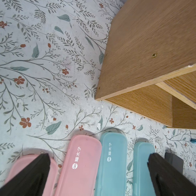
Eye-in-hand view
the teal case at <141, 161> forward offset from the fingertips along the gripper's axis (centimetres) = 13.4
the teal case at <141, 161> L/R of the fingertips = right
